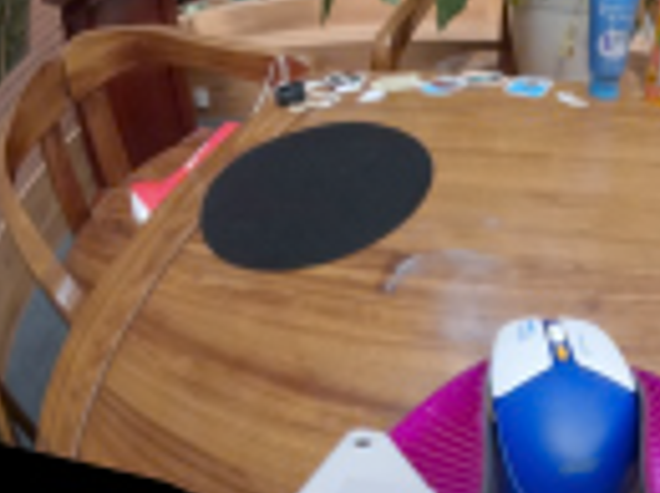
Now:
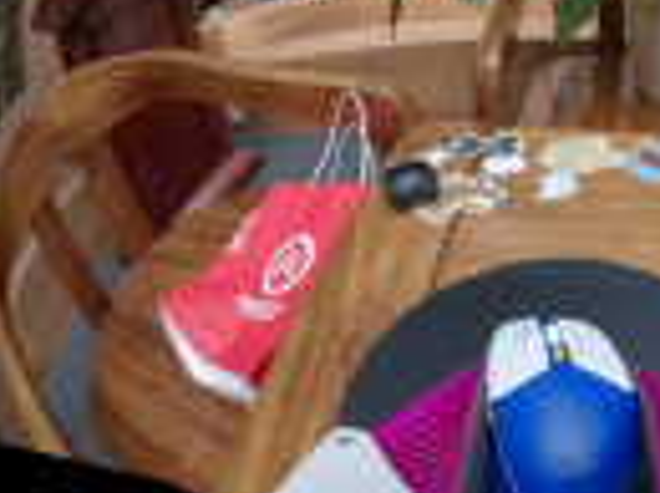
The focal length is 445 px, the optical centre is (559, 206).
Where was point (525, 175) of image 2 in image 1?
[357, 92]
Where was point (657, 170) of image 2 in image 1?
[440, 89]
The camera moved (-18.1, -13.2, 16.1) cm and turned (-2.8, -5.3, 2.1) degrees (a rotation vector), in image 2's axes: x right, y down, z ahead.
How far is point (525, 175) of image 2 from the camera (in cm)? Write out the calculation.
In image 1: (357, 92)
Lens distortion: too large to triangulate
Depth ≈ 34.7 cm
